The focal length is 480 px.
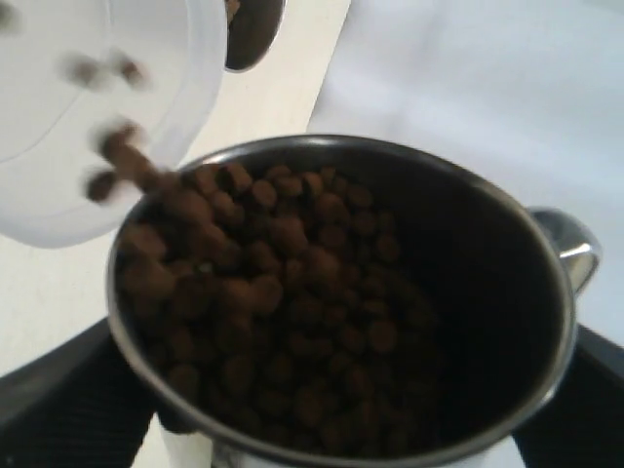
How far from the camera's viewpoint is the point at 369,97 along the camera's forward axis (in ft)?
1.993

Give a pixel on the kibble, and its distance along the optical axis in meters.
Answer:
(283, 312), 0.109 meters

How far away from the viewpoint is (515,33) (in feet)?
1.756

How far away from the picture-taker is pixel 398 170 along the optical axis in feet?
0.403

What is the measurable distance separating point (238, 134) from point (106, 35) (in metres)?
0.347

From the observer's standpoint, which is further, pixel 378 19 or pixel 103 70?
pixel 378 19

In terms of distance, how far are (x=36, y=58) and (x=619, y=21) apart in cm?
55.1

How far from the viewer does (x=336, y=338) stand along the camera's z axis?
0.326ft

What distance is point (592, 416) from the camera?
8.4 cm

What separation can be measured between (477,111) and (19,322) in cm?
48.7

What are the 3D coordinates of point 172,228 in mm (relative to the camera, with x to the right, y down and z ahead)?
(-32, 3, 109)

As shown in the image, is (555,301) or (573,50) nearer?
(555,301)

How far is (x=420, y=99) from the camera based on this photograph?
1.904 feet

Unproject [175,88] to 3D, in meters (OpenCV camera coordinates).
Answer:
(-0.039, -0.036, 0.138)

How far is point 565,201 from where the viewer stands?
51.7cm

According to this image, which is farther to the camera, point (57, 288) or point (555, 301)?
point (57, 288)

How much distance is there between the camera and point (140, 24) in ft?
0.464
